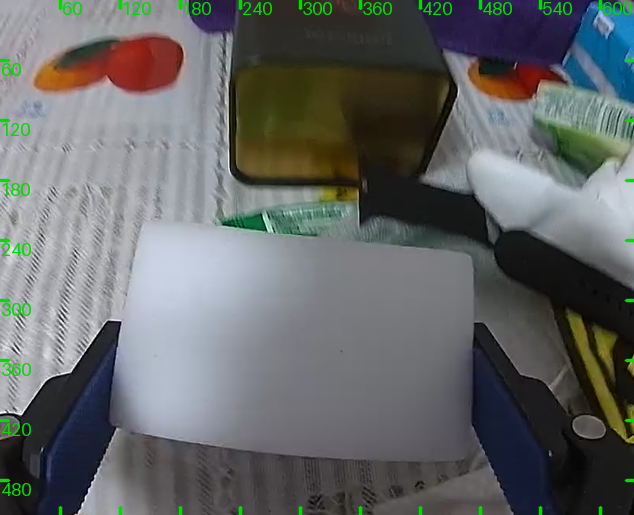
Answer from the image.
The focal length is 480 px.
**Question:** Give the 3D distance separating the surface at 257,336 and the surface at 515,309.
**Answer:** 0.107 meters

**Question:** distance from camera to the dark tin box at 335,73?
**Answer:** 0.150 meters

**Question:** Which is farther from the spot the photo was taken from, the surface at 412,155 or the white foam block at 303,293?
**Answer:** The surface at 412,155

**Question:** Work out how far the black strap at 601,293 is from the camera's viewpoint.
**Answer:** 0.158 meters

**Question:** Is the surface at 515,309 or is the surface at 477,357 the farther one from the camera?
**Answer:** The surface at 515,309

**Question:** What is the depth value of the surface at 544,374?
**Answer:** 0.157 meters

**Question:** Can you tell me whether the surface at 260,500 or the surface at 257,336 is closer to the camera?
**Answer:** The surface at 257,336

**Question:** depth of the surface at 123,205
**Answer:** 0.180 meters

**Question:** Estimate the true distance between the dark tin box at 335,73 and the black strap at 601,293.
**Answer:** 0.126 meters

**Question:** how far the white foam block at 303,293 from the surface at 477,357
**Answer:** 0.043 meters

